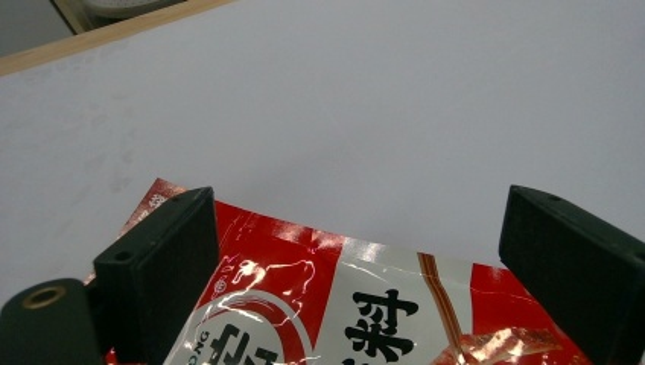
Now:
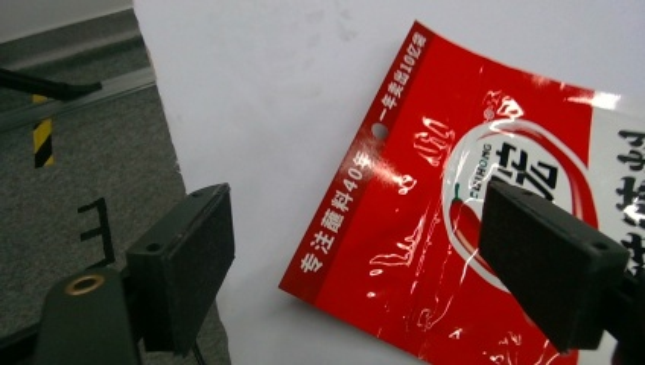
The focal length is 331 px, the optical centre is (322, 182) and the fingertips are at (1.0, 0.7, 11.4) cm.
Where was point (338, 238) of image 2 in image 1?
out of view
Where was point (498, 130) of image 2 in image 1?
[226, 306]
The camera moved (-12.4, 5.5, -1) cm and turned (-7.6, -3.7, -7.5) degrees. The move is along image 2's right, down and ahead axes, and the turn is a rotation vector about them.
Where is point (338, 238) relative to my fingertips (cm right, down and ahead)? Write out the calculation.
Match in image 1: out of view, so can't triangulate
Estimated depth ≈ 13.7 cm
Right of the camera = (x − centre x) × depth / focal length = (338 − 322) × 13.7 / 331 = 0.7 cm
Down from the camera = (y − centre y) × depth / focal length = (238 − 182) × 13.7 / 331 = 2.3 cm
From the fingertips = (right, down, depth) − fingertips = (0.7, 2.3, 13.7) − (1.0, 0.7, 11.4) = (-0.3, 1.6, 2.3) cm
Between the fingers? no
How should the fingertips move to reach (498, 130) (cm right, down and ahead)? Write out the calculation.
Match in image 1: (226, 306)
Lens distortion: small
Corrected for the turn = (226, 306) rotated by (7.6, 3.7, 7.5) degrees = (240, 245)
Shift in x = 240 − 498 = -258 px
Pixels from centre = 240 − 322 = -82 px
Depth = (focal length × move right − pixels from centre × move ahead) / shift = (331 × (-12.4) − (-82) × (-1)) / (-258) = (-4104.4 − 82) / (-258) = -4186.4 / (-258) = 16.2 cm
Right of the camera = (x − centre x) × depth / focal length = (498 − 322) × 16.2 / 331 = 8.6 cm
Down from the camera = (y − centre y) × depth / focal length = (130 − 182) × 16.2 / 331 = -2.5 cm
From the fingertips = (right, down, depth) − fingertips = (8.6, -2.5, 16.2) − (1.0, 0.7, 11.4) = (7.6, -3.2, 4.8) cm
Between the fingers? no
